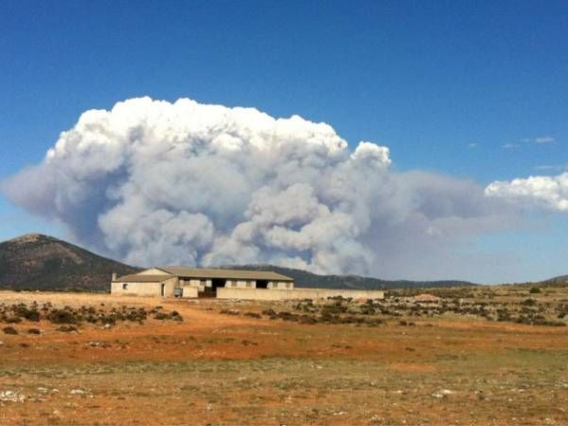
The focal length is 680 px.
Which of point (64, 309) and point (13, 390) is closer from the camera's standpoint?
point (13, 390)

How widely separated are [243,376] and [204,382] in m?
2.96

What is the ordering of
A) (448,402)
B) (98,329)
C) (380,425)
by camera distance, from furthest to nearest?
(98,329), (448,402), (380,425)

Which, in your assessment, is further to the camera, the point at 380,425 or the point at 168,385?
the point at 168,385

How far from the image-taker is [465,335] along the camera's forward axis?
173 feet

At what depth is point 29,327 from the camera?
163ft

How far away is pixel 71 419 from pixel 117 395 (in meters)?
4.57

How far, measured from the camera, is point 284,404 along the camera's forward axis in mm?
22046

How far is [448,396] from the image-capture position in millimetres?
24003

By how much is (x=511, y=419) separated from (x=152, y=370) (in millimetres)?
17165

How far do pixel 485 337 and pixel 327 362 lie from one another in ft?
68.1

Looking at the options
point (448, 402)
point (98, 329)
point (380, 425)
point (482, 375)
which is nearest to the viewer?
point (380, 425)

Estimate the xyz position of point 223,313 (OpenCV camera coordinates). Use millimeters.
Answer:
(-6138, 10175, 68432)

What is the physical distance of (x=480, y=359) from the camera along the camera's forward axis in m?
38.2

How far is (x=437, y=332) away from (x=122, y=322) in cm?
2564

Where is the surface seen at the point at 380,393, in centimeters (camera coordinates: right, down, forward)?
(353, 657, 2467)

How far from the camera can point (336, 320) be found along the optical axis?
6450cm

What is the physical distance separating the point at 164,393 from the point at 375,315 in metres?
50.0

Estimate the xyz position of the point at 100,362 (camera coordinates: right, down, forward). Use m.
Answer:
(-9.22, 7.55, 34.09)

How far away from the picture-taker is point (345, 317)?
68.1m

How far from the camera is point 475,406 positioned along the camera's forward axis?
21.8m

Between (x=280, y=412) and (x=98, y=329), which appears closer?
(x=280, y=412)

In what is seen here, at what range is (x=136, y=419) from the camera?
18887 millimetres
